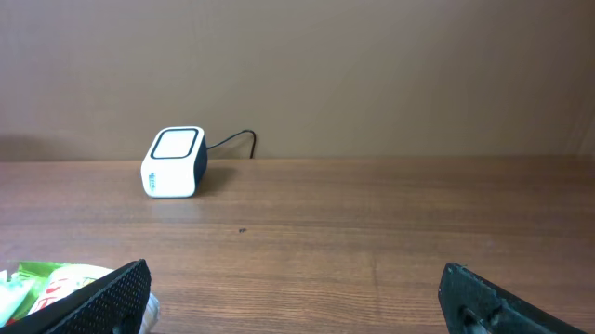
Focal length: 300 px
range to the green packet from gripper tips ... 373mm
